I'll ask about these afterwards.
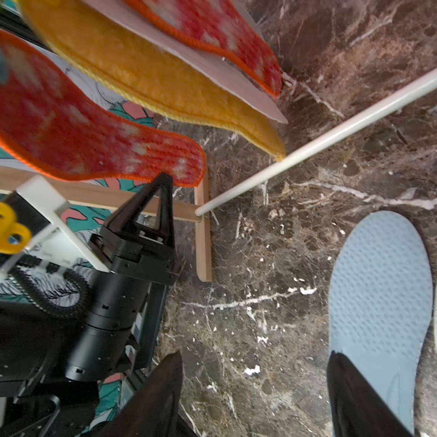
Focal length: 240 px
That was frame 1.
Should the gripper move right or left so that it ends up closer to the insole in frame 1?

Left

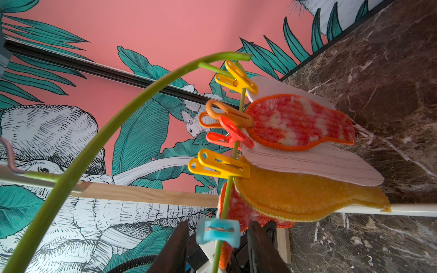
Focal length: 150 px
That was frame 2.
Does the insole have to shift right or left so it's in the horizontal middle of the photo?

Left

